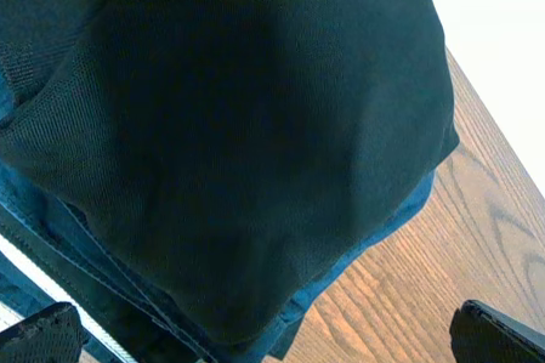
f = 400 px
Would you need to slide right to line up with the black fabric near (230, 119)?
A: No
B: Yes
A
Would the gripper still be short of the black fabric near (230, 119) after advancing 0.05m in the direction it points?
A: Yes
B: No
A
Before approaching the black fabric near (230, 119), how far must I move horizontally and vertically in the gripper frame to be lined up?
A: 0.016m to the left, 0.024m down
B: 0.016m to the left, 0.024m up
B
